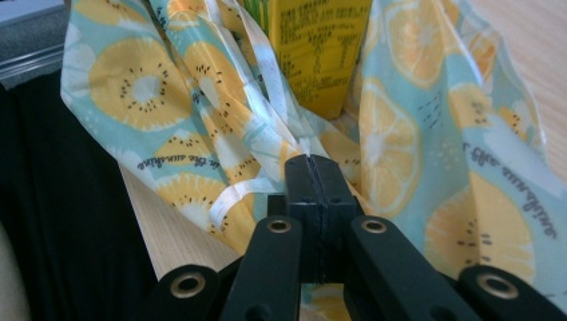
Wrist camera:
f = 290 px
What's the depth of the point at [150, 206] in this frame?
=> Around 0.144 metres.
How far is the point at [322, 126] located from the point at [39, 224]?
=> Around 0.208 metres.
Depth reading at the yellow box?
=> Around 0.124 metres.
